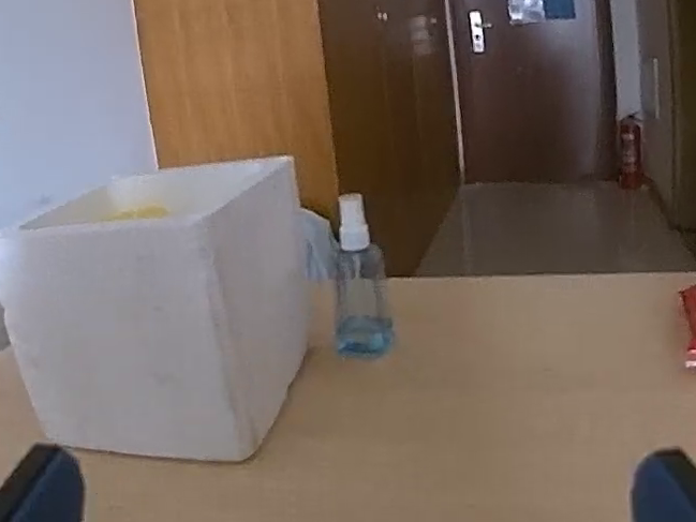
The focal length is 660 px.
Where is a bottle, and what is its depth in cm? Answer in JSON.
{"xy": [364, 313], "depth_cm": 51.2}
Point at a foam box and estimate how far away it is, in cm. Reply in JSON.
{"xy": [161, 338], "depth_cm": 36.9}
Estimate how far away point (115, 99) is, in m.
1.740
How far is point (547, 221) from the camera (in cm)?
321.1
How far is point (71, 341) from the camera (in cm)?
38.5
